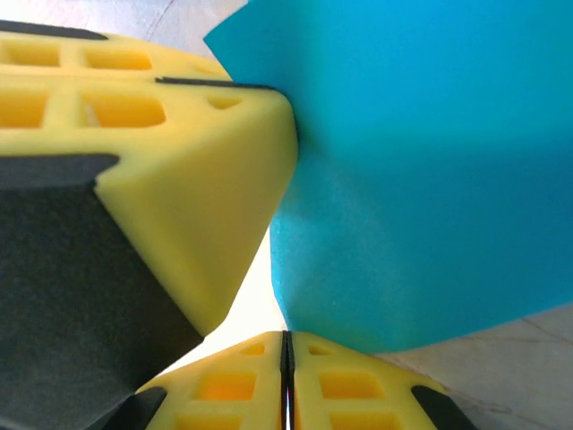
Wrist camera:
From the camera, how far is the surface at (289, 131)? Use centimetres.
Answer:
6.2
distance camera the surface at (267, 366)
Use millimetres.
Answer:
69
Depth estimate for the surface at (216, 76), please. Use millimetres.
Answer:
61
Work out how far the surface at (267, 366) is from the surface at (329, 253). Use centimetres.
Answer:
2.6
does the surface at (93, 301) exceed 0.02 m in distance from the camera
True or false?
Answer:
true
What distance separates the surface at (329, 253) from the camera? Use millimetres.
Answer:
71
